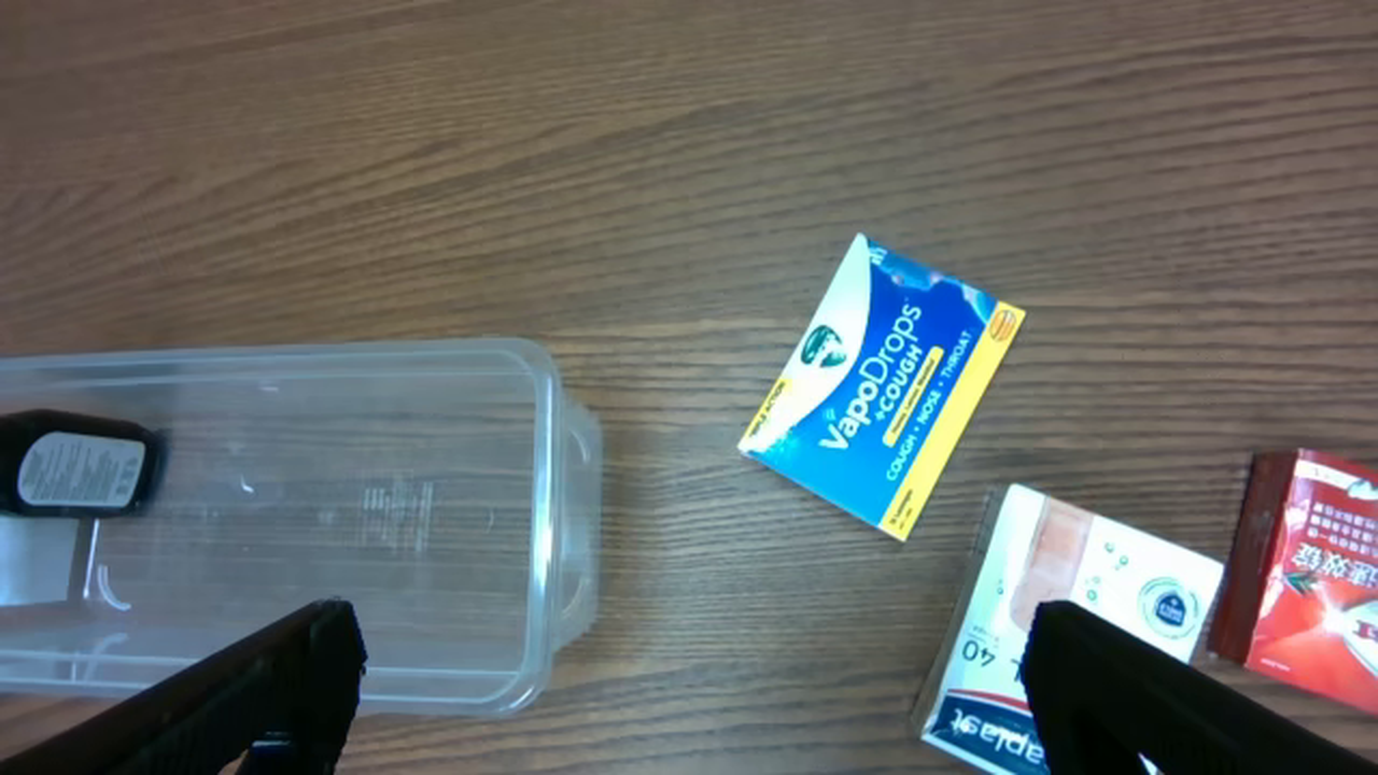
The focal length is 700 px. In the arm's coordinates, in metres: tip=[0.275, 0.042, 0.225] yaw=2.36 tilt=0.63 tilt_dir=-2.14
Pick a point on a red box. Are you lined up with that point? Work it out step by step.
Red box: pixel (1295, 627)
Going straight down, the gripper lands at: (765, 554)
Error right in the picture ≈ 0.198 m
Error up in the picture ≈ -0.023 m
Picture right, in the arm's axes = (cos(yaw), sin(yaw)) = (cos(2.36), sin(2.36)) = (-0.710, 0.704)
Picture up, in the arm's axes = (-sin(yaw), cos(yaw)) = (-0.704, -0.710)
Move = error right · picture right + error up · picture up = 0.198 · (-0.710, 0.704) + (-0.023) · (-0.704, -0.710) = (-0.124, 0.156) m
Target = tip + move = (0.275, 0.042) + (-0.124, 0.156) = (0.151, 0.198) m
Distance to move = √((-0.124)² + 0.156²) = 0.199 m
Lined up (within 0.02 m)? 0.199 ≥ 0.02, so no
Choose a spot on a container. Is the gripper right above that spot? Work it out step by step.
Container: pixel (380, 474)
Going straight down, the gripper lands at: (765, 554)
Error right in the picture ≈ -0.201 m
Error up in the picture ≈ 0.038 m
Picture right, in the arm's axes = (cos(yaw), sin(yaw)) = (cos(2.36), sin(2.36)) = (-0.710, 0.704)
Picture up, in the arm's axes = (-sin(yaw), cos(yaw)) = (-0.704, -0.710)
Move = error right · picture right + error up · picture up = -0.201 · (-0.710, 0.704) + 0.038 · (-0.704, -0.710) = (0.116, -0.168) m
Target = tip + move = (0.275, 0.042) + (0.116, -0.168) = (0.391, -0.126) m
Distance to move = √(0.116² + (-0.168)²) = 0.204 m
Lined up (within 0.02 m)? 0.204 ≥ 0.02, so no
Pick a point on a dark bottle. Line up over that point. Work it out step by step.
Dark bottle: pixel (78, 461)
Going straight down, the gripper lands at: (765, 554)
Error right in the picture ≈ -0.339 m
Error up in the picture ≈ 0.042 m
Picture right, in the arm's axes = (cos(yaw), sin(yaw)) = (cos(2.36), sin(2.36)) = (-0.710, 0.704)
Picture up, in the arm's axes = (-sin(yaw), cos(yaw)) = (-0.704, -0.710)
Move = error right · picture right + error up · picture up = -0.339 · (-0.710, 0.704) + 0.042 · (-0.704, -0.710) = (0.211, -0.268) m
Target = tip + move = (0.275, 0.042) + (0.211, -0.268) = (0.486, -0.226) m
Distance to move = √(0.211² + (-0.268)²) = 0.341 m
Lined up before the move (within 0.02 m)? 0.341 ≥ 0.02, so no
